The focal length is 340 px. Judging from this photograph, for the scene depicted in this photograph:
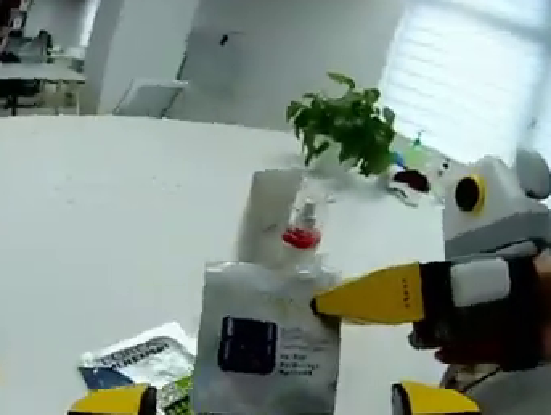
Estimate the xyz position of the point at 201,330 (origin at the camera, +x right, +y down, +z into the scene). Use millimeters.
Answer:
(-30, 49, 129)

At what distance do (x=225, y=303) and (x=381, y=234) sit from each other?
0.699m

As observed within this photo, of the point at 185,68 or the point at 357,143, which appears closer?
the point at 357,143

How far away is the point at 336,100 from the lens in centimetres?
103.0

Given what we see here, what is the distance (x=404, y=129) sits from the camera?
2.376m

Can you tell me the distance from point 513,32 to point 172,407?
2.737 meters

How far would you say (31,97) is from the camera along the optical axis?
242.4 centimetres

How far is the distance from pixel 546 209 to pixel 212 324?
0.717 feet

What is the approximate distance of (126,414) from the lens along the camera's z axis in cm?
7.8

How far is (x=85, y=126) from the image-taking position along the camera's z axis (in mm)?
871

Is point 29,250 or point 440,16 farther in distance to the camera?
point 440,16

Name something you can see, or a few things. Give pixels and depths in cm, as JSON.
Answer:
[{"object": "silver sachet", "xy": [267, 359], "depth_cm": 13.0}]

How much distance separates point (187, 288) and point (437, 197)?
1.475 metres

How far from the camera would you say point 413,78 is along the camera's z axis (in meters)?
2.273

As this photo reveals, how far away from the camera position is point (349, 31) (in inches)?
98.49

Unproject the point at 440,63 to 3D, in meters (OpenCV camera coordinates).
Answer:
(1.207, -1.077, 2.129)

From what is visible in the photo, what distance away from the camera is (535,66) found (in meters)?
1.690

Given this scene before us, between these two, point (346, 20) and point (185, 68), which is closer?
point (346, 20)
